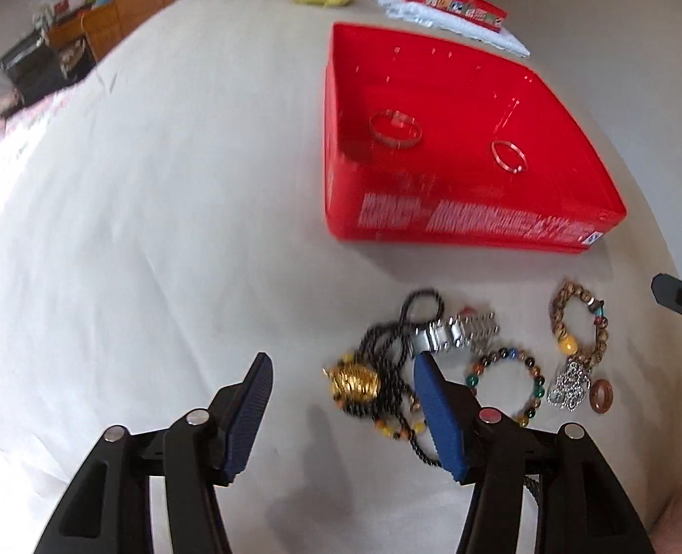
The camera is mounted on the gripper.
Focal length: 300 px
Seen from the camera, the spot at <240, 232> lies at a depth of 191mm.
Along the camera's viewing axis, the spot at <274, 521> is 121mm out.
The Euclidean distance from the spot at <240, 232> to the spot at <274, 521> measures 179mm.
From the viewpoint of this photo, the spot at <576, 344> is 174mm away.
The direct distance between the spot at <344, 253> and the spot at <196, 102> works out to 227mm.
